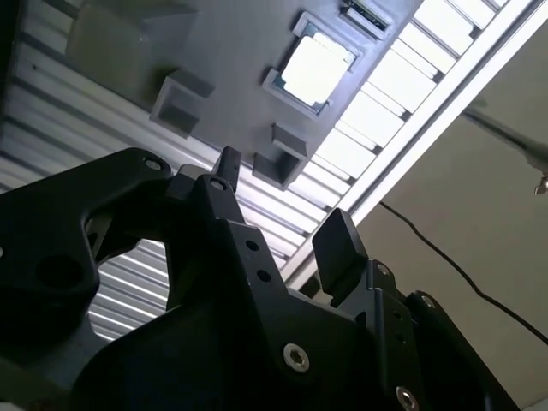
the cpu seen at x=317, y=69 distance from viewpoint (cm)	26.7
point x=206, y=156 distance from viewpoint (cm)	33.0
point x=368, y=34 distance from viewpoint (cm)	26.4
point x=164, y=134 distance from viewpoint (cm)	31.9
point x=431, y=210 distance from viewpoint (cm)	76.0
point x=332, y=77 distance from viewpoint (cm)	27.0
